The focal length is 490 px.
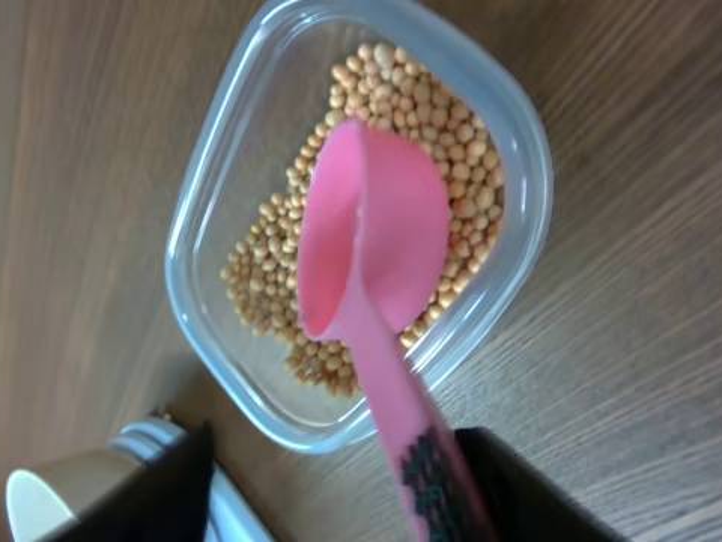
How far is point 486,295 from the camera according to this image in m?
0.138

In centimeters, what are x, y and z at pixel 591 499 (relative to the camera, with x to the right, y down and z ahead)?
(9.5, 9.4, 20.5)

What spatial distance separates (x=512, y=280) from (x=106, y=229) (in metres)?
0.342

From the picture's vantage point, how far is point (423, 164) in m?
0.148

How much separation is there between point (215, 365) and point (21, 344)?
0.469 meters

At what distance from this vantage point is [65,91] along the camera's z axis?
0.360 meters

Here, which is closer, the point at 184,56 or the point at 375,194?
the point at 375,194

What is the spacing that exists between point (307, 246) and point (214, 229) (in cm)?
4.7

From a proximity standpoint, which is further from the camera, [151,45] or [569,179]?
[151,45]

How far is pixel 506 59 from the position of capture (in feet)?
0.597

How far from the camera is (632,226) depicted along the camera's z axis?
172 millimetres

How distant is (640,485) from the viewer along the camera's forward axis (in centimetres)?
19.2

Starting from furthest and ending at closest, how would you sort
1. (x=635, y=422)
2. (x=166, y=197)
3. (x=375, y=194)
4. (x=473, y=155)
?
(x=166, y=197), (x=635, y=422), (x=473, y=155), (x=375, y=194)

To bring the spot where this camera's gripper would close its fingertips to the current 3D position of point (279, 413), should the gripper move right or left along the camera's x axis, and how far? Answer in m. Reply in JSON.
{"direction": "left", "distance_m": 0.030}

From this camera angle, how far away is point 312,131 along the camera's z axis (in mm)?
197

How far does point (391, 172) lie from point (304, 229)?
2.31 inches

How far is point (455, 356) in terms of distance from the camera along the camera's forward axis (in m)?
0.149

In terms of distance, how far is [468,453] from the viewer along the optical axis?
0.297 ft

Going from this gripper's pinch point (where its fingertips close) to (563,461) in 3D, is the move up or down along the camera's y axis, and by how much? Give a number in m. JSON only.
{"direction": "down", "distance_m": 0.045}

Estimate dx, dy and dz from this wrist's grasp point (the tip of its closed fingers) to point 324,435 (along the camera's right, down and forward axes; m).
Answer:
(-0.010, 0.027, 0.086)

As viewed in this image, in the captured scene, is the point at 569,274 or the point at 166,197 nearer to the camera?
the point at 569,274

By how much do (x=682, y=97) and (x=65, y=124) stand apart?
0.401 m

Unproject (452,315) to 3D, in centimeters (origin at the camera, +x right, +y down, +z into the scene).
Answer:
(2.7, 1.3, 14.6)

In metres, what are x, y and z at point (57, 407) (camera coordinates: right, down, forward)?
(-0.336, 0.151, 0.524)

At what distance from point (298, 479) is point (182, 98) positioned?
9.75 inches

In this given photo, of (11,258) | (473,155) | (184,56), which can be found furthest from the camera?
(11,258)

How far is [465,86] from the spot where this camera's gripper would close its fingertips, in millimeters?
89
